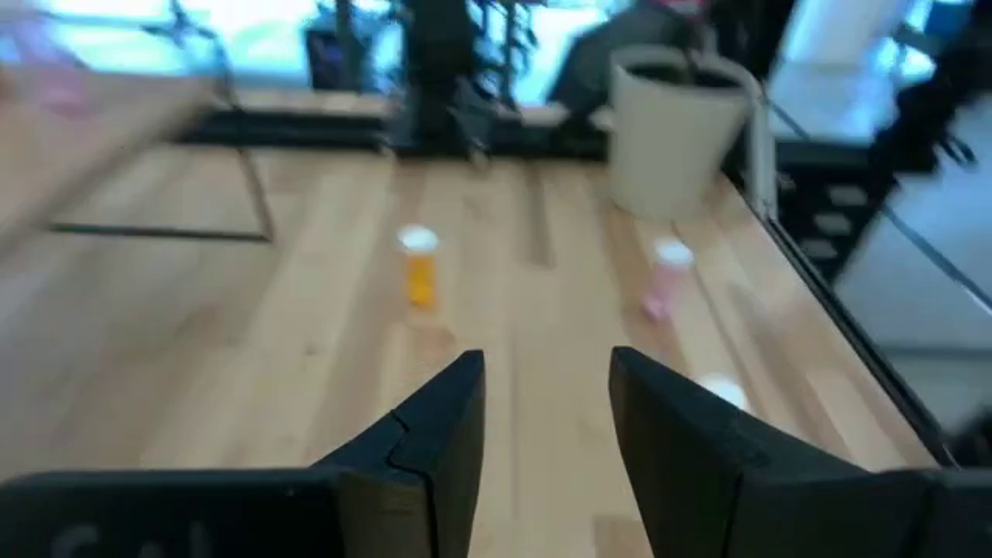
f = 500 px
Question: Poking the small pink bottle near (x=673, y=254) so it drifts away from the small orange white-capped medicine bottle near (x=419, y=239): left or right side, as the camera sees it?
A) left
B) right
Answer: A)

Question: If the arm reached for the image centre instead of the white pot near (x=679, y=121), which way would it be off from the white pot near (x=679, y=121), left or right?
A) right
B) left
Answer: B)

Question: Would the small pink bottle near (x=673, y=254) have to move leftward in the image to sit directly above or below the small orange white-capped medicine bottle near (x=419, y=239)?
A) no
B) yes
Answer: B)

